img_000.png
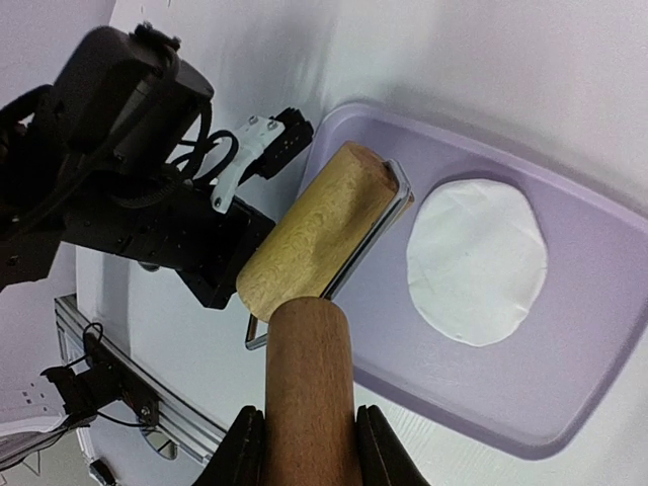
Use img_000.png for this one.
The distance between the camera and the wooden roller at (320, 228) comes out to 139 mm.
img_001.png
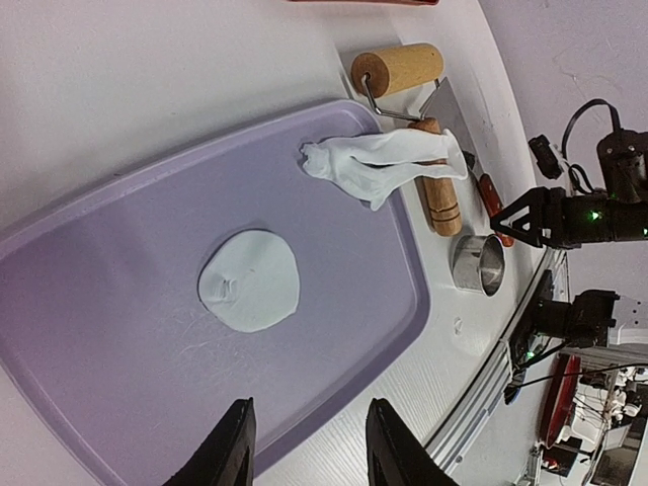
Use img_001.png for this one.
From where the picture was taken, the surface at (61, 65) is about 145 mm away.
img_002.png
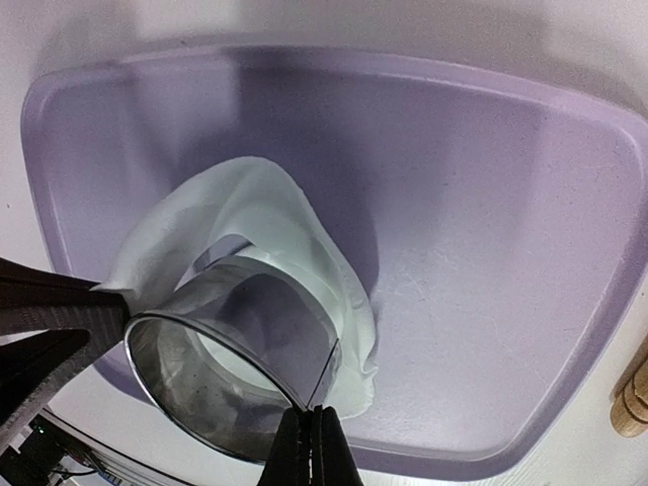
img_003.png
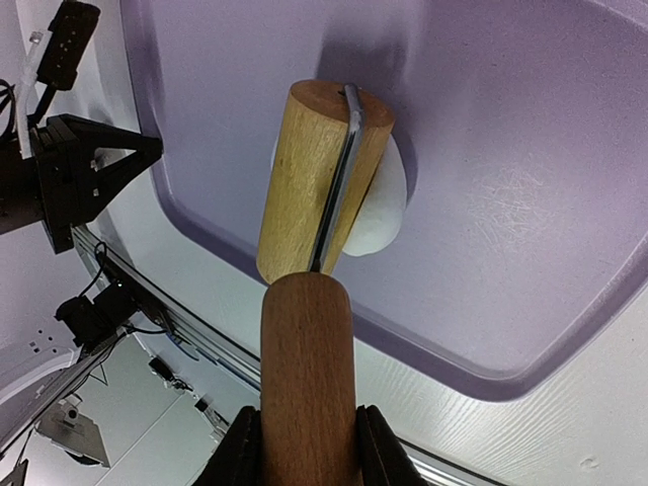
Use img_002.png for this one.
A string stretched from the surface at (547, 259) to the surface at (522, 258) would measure 11 mm.
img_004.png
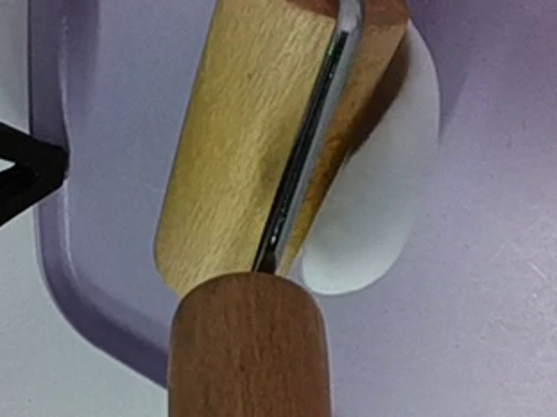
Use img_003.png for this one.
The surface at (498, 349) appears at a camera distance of 162 mm.
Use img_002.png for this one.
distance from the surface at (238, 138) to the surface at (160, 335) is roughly 78 mm
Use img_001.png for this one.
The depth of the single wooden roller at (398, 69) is 247 mm.
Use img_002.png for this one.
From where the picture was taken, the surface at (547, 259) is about 117 mm away.
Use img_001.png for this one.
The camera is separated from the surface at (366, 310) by 281 mm.
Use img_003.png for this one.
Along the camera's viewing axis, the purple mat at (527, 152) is 98 mm out.
